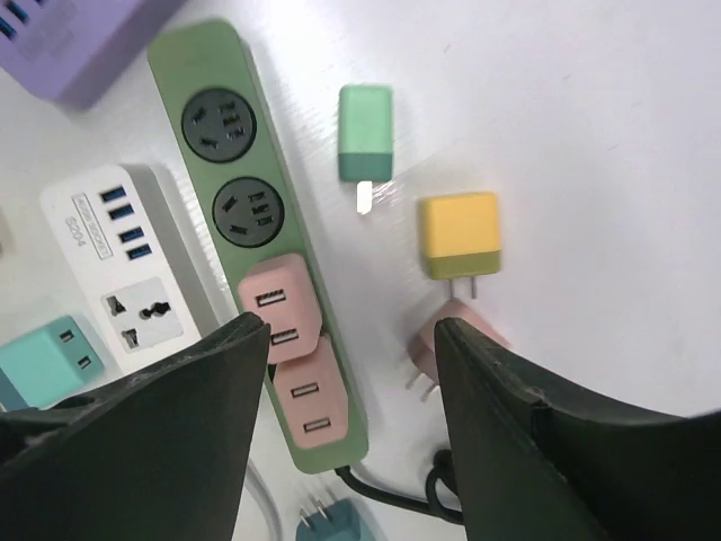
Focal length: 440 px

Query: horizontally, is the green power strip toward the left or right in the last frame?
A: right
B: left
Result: B
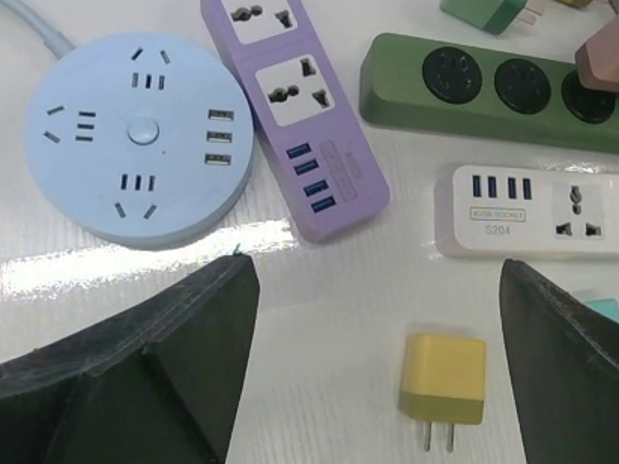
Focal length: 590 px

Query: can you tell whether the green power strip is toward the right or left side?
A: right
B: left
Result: A
